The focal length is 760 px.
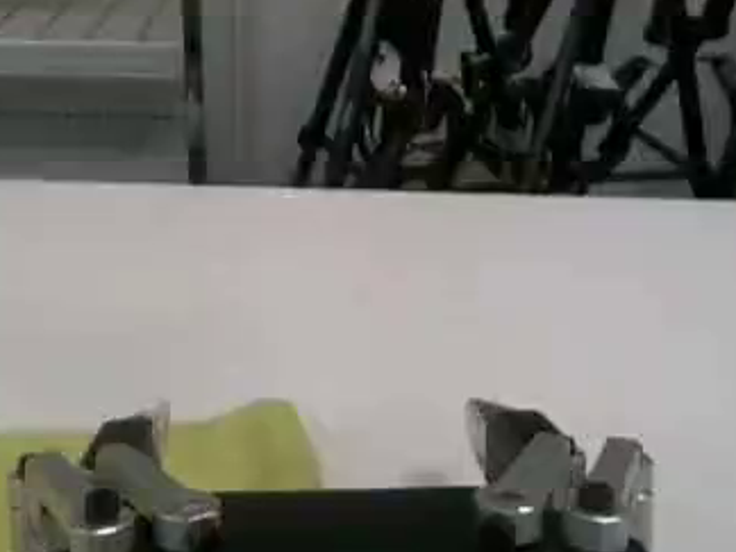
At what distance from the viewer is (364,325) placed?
30.9cm

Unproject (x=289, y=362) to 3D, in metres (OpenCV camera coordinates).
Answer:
(-0.030, 0.033, 0.287)

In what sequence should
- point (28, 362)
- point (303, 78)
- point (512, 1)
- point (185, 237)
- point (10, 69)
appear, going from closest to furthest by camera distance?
point (28, 362) → point (185, 237) → point (10, 69) → point (512, 1) → point (303, 78)

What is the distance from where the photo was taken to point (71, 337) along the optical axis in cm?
28.7

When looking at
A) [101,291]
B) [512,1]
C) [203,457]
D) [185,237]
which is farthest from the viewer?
[512,1]

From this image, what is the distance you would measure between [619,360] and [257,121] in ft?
3.72

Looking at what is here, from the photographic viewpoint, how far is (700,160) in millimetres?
1132

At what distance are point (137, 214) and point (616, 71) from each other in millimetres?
915

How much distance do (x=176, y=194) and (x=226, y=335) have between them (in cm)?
12.5

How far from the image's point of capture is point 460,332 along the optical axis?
31.2cm

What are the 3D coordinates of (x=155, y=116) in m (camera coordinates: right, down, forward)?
(-0.344, -0.256, 1.188)

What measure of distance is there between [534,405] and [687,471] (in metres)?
0.05

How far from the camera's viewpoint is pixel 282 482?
23.7 cm

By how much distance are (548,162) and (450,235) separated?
2.349ft

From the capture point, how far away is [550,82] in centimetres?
98.4

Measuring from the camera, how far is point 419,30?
2.710 ft

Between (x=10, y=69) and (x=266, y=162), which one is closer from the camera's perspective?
(x=10, y=69)

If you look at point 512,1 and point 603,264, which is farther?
point 512,1

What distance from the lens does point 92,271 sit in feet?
1.07

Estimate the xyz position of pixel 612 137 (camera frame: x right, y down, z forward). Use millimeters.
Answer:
(363, -208, 1156)

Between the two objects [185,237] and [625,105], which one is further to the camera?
[625,105]

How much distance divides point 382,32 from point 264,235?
1.798ft

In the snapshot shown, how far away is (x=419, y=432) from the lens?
0.26 meters
